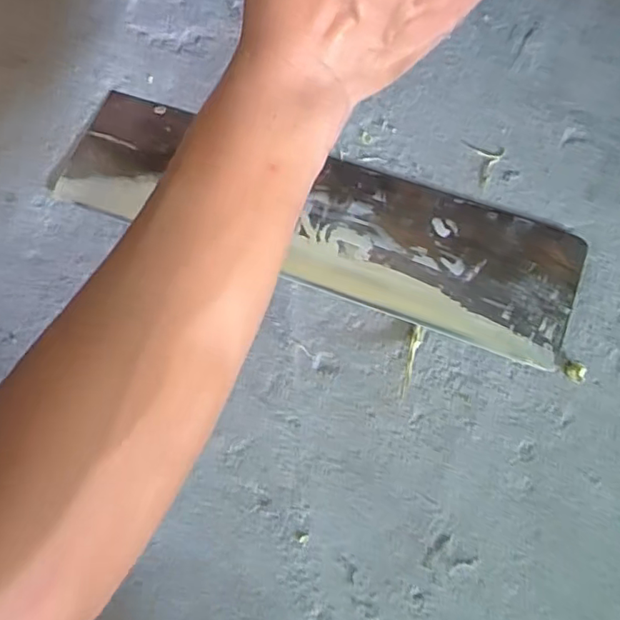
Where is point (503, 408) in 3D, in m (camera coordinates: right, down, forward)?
(0.112, 0.057, 0.325)

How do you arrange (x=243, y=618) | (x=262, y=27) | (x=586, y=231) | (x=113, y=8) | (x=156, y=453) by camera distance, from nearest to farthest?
(x=156, y=453) < (x=262, y=27) < (x=243, y=618) < (x=586, y=231) < (x=113, y=8)

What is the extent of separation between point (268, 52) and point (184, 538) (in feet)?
0.832

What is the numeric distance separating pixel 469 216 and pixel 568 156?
0.263 feet

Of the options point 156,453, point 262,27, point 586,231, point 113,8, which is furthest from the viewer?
point 113,8

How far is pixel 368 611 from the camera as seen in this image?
0.297 m

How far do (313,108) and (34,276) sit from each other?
222mm

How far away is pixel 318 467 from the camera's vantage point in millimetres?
320

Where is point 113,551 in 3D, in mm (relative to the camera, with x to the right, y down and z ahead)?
(-66, 81, 188)

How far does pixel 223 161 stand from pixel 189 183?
0.017m

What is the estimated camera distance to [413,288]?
0.339 meters

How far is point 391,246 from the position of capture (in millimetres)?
349

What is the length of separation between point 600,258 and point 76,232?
33.4 cm

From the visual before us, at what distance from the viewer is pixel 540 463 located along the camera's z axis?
1.031ft

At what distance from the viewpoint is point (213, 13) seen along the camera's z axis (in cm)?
40.7

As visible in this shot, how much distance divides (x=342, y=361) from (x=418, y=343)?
0.047 m

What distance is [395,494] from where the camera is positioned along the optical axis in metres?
0.314

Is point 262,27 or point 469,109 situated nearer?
point 262,27

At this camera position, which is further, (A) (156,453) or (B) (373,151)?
(B) (373,151)

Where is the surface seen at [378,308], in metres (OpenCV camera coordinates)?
(0.041, -0.001, 0.338)

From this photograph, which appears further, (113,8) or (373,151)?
(113,8)

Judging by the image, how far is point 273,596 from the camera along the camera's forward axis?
30.1cm

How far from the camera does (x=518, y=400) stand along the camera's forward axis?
0.326 metres
